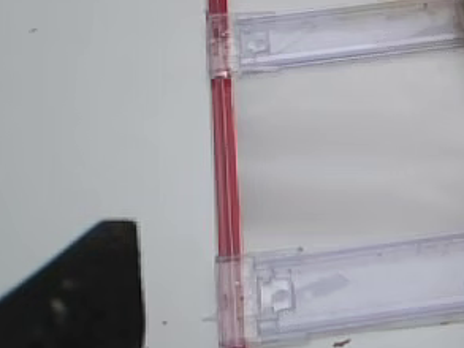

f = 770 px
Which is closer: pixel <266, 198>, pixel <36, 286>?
Pixel <36, 286> is the nearer one.
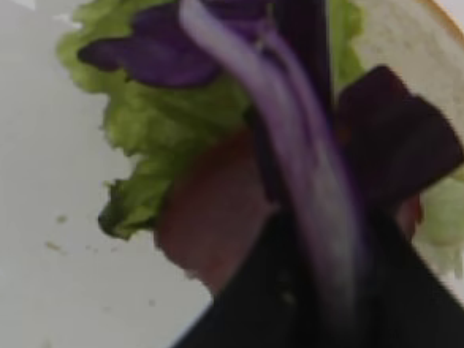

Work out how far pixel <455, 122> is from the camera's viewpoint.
Roughly 195 millimetres.
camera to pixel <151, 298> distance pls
Around 228 millimetres.
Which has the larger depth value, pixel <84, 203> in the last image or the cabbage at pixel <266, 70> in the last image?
Pixel <84, 203> in the last image, it's more distant.
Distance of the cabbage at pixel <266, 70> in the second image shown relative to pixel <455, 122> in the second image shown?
roughly 98 millimetres
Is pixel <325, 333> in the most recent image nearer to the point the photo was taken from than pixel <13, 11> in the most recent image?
Yep
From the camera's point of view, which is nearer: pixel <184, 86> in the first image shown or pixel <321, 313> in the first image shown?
Pixel <321, 313> in the first image shown is in front.
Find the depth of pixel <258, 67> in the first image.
Around 396 millimetres.
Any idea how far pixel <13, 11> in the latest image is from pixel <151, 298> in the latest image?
roughly 87 millimetres
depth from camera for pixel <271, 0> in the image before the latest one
Around 415 millimetres.
